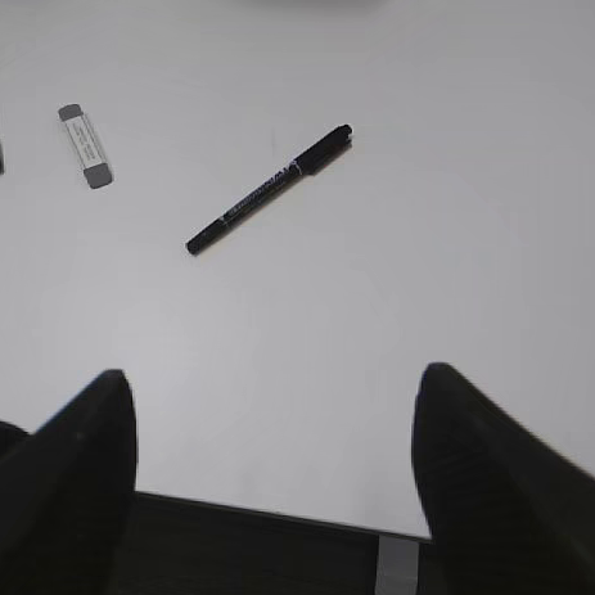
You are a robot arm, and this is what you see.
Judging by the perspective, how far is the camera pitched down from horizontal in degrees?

63°

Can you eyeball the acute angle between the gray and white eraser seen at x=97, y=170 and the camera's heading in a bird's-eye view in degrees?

29°

